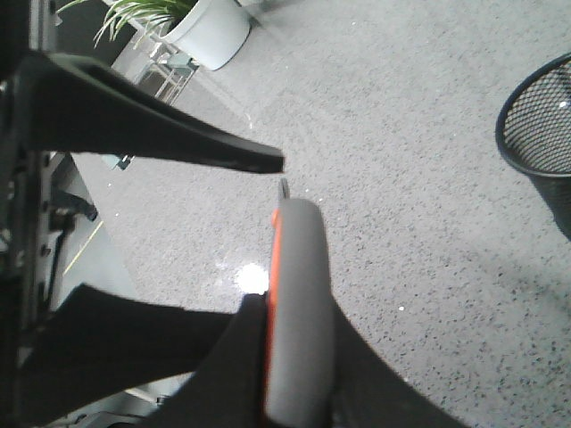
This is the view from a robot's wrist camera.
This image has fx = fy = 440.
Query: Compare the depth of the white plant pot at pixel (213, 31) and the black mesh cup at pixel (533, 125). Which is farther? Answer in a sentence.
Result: Of the white plant pot at pixel (213, 31) and the black mesh cup at pixel (533, 125), the more distant from the viewpoint is the white plant pot.
